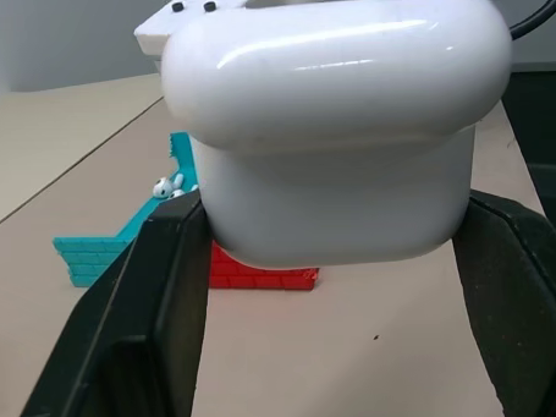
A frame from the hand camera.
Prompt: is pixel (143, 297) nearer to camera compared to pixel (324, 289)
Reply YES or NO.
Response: YES

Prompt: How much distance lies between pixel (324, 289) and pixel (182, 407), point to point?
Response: Looks like 0.160 m.

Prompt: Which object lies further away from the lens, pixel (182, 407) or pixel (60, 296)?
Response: Pixel (60, 296) lies farther out.

